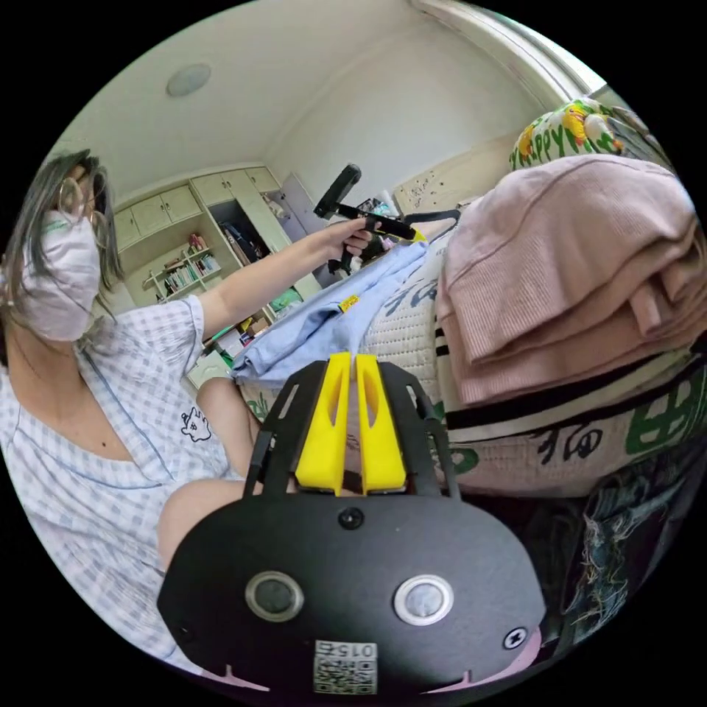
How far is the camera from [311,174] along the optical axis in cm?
224.4

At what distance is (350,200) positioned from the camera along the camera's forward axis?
7.547ft

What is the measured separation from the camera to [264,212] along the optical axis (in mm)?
2346

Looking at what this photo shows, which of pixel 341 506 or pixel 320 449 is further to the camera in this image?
pixel 320 449

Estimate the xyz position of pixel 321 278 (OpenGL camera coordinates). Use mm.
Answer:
(-525, 1292, -3226)

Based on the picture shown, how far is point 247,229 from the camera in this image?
2343mm

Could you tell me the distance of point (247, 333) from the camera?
2479mm

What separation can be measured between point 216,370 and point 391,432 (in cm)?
239.4

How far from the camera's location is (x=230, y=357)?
220.5cm

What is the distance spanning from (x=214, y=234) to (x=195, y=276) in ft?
1.95

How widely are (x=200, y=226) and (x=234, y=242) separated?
24.50 inches

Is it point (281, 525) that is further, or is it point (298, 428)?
point (298, 428)

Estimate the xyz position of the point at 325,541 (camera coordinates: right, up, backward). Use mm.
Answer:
(-7, -45, -38)

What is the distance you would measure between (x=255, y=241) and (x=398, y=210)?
6.385 ft

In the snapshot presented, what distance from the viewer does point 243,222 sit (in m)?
2.31

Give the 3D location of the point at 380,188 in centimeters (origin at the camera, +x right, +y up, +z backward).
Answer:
(33.3, 206.3, -202.2)

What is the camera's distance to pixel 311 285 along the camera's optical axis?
2.81 metres

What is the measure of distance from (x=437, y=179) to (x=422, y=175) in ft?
0.57

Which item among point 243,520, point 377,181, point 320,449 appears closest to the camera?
point 243,520

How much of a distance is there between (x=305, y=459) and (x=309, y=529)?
0.03m

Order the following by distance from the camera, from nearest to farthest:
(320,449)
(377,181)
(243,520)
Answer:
(243,520), (320,449), (377,181)

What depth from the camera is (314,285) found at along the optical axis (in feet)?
9.36
